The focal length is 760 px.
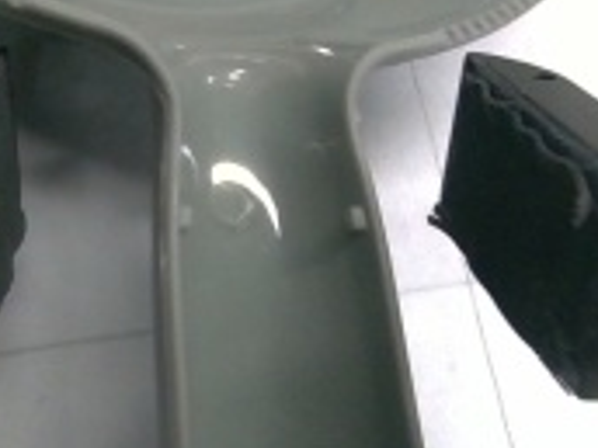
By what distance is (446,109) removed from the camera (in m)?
0.150

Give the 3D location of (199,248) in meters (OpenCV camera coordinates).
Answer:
(-0.011, 0.003, 0.082)

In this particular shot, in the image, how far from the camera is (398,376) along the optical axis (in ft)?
0.270

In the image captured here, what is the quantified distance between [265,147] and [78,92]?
0.045m

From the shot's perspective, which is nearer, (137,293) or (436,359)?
(137,293)

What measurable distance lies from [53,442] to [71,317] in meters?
0.018

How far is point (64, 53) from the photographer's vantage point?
0.113 meters

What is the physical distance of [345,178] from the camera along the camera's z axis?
0.291 feet

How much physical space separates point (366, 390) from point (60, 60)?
0.229ft

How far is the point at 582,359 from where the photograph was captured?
7.8 centimetres

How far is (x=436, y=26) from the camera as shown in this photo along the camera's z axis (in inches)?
4.06

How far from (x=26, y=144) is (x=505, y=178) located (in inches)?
2.78

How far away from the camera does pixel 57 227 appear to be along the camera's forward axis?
4.41 inches

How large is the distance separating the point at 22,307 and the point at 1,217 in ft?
0.101

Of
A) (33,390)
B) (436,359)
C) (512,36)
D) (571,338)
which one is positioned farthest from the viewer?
(512,36)

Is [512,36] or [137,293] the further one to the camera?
[512,36]

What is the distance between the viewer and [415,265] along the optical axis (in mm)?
138

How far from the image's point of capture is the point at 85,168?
0.116 m

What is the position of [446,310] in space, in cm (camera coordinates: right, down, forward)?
(2.5, 1.5, 13.9)

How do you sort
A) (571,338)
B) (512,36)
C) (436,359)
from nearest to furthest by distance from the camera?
1. (571,338)
2. (436,359)
3. (512,36)

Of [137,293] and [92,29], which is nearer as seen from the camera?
[92,29]

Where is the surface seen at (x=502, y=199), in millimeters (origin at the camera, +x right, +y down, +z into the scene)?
(22, -3, 88)
